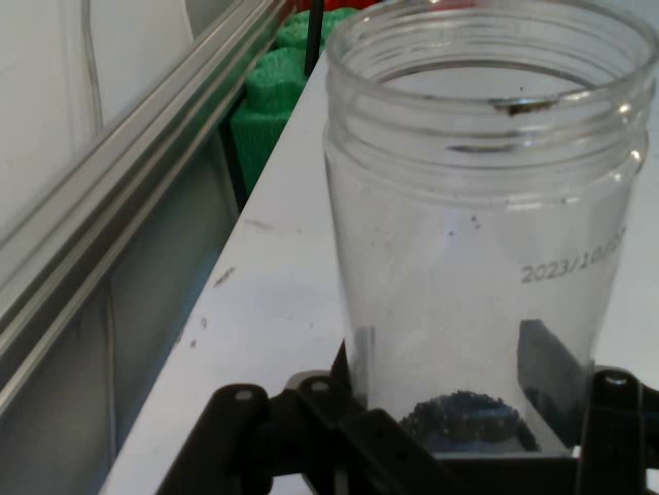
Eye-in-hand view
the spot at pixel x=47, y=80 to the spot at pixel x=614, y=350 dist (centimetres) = 49.7
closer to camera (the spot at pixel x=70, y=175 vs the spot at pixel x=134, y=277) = spot at pixel x=70, y=175
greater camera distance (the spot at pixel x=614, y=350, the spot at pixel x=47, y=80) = spot at pixel x=47, y=80
